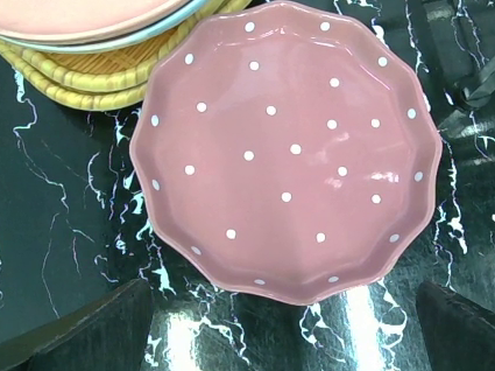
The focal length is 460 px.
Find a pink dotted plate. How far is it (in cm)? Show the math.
Pixel: (285, 151)
Opposite edges: (173, 53), (402, 254)
Apparent size = √((402 - 173)² + (254 - 53)²) = 305 px
True size ≈ 19.1 cm
Distance from the camera = focal length × true size / apparent size = 460 × 19.1 / 305 = 28.8 cm
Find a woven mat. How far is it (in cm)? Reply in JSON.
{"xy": [82, 72], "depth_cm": 28.7}
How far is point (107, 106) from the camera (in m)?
0.303
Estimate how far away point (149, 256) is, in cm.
31.4
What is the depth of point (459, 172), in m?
0.334
